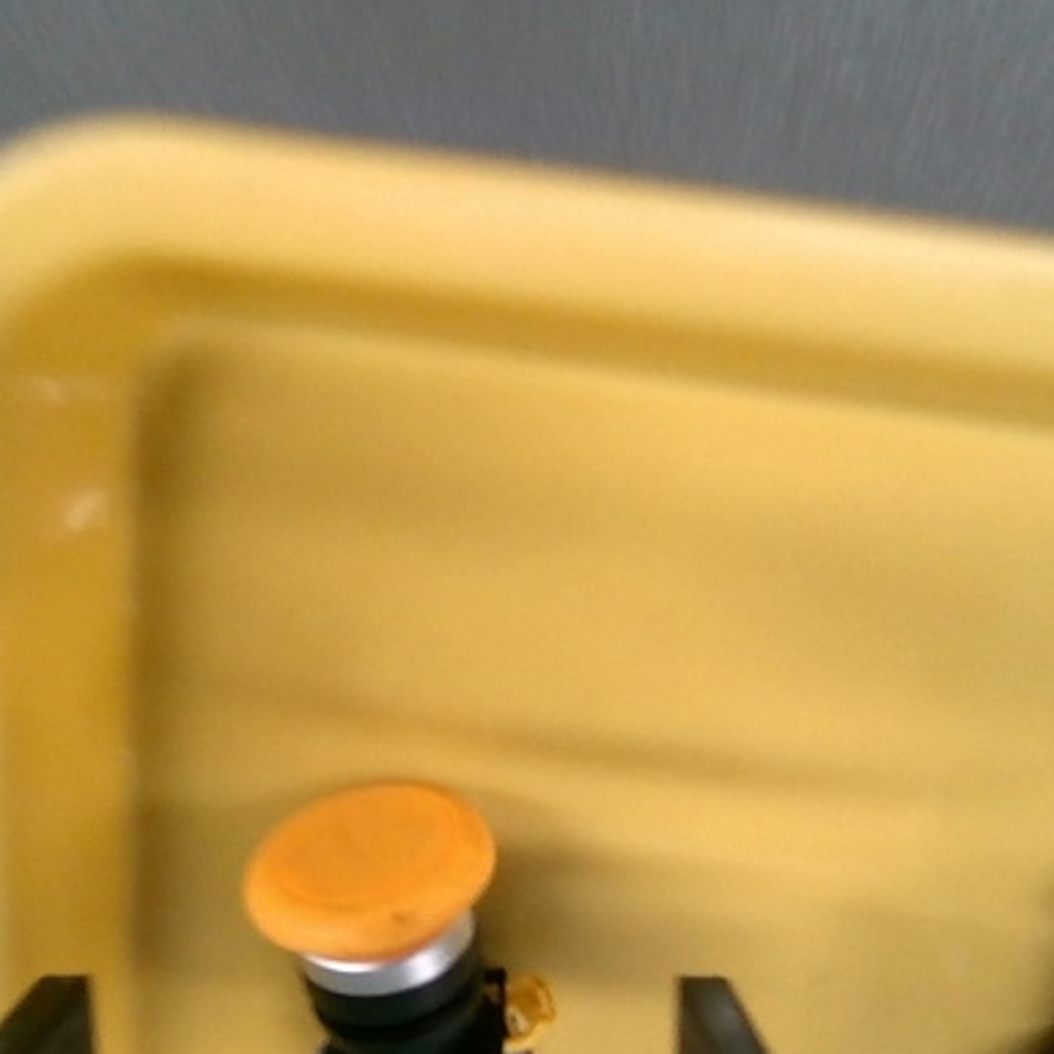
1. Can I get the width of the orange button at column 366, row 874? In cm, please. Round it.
Around 4 cm
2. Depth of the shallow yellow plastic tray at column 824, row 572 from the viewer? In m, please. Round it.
Around 0.17 m
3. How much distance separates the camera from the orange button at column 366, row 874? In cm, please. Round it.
Around 16 cm
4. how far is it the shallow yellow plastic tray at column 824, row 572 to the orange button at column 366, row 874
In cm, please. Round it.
Around 9 cm
